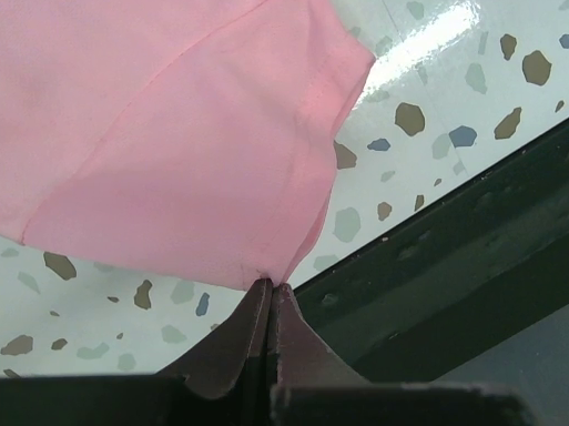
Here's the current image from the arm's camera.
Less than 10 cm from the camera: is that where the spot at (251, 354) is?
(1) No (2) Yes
2
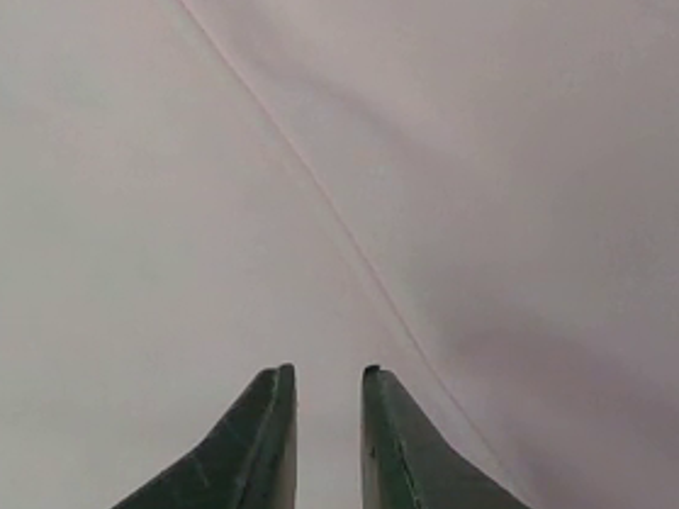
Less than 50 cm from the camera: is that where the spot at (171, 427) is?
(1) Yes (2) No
1
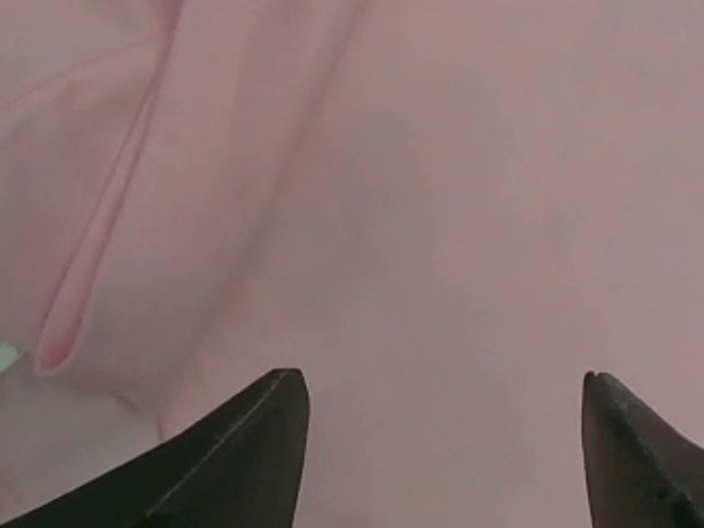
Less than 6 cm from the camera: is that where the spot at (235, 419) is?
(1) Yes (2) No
2
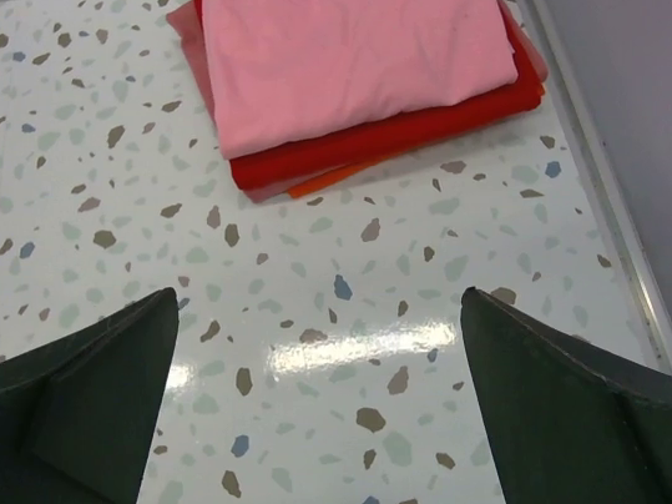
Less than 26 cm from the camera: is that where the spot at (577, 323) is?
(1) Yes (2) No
2
